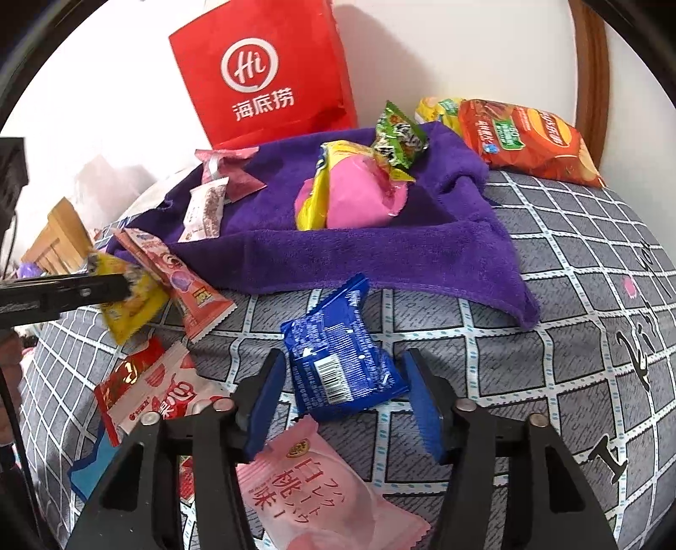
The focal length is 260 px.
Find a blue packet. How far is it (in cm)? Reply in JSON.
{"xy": [341, 375], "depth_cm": 10.9}
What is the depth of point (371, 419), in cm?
10.7
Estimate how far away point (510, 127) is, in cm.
20.2
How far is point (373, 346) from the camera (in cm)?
10.9
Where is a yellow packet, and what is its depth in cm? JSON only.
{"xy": [125, 316], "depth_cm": 13.2}
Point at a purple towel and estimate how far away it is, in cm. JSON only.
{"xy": [447, 243], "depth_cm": 12.4}
